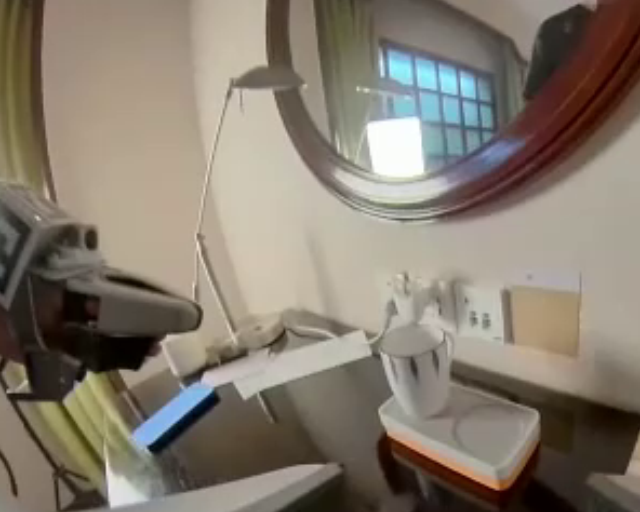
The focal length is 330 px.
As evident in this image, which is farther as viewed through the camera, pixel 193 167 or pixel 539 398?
pixel 193 167

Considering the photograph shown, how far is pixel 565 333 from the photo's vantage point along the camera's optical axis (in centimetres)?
31.8

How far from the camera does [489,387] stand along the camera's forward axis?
1.315 feet

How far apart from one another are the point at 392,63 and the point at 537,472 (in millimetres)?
588

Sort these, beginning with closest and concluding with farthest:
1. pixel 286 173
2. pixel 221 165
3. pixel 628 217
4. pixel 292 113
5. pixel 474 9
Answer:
pixel 628 217
pixel 474 9
pixel 292 113
pixel 286 173
pixel 221 165

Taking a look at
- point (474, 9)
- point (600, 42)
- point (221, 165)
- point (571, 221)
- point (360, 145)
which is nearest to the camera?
point (600, 42)

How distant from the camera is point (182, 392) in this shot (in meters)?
0.665

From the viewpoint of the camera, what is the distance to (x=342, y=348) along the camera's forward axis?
26.12 inches

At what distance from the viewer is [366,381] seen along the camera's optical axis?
0.524 meters

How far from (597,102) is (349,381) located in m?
0.532

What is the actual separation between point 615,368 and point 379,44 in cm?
59.0

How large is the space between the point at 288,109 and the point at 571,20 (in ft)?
1.924

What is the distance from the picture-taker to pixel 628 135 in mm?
217

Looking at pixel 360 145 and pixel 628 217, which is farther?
pixel 360 145

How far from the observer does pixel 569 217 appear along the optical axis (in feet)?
0.952

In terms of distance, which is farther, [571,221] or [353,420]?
[353,420]

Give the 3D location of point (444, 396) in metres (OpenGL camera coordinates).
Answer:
(0.135, -0.163, -0.334)

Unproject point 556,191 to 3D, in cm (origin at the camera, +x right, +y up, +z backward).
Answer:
(25.4, 8.4, -29.8)

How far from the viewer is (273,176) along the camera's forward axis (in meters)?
0.938

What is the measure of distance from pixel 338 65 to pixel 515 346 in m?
0.578

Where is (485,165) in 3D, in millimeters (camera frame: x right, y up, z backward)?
(187, 116, -353)

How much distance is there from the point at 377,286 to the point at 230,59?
887 millimetres

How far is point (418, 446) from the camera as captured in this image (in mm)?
327
